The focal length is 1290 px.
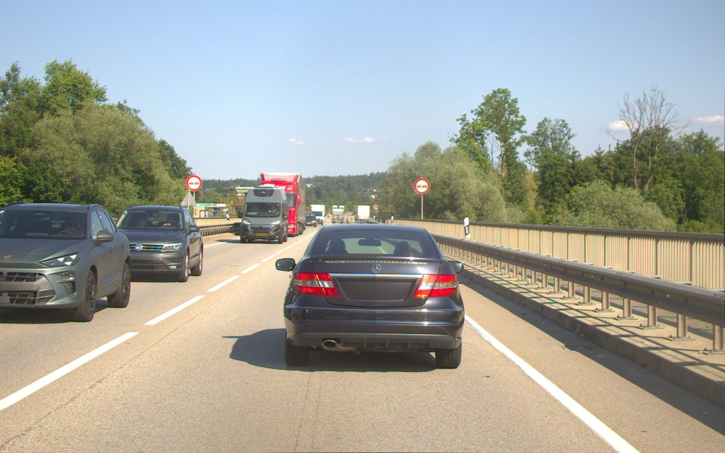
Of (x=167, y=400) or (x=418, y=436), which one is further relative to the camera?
(x=167, y=400)

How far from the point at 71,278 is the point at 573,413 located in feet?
27.9

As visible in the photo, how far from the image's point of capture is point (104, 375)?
12041 millimetres

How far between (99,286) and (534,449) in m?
9.74

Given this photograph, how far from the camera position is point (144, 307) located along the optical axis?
67.4 feet

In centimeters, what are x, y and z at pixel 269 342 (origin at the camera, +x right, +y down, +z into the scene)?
(-108, 144, 1550)

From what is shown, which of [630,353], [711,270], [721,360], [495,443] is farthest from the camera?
[711,270]

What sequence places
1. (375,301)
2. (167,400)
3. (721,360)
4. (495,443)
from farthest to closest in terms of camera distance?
1. (721,360)
2. (375,301)
3. (167,400)
4. (495,443)

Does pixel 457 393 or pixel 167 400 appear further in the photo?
pixel 457 393

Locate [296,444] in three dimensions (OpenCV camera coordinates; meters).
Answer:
(-0.42, 1.47, 8.60)

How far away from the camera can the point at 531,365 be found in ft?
44.1

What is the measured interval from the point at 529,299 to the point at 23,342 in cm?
966

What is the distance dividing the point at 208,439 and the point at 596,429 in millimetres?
2813

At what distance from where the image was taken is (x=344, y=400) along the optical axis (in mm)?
10807

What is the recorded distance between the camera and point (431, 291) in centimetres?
1134

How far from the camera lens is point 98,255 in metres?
17.3

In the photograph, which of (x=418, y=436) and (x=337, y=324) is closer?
(x=418, y=436)

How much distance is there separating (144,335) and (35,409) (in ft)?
19.8

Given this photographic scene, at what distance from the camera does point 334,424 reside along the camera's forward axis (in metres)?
9.38

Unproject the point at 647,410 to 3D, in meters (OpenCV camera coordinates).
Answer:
(2.30, 1.50, 10.37)

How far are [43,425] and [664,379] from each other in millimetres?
5925

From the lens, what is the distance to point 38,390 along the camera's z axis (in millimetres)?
11002

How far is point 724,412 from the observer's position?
10237mm
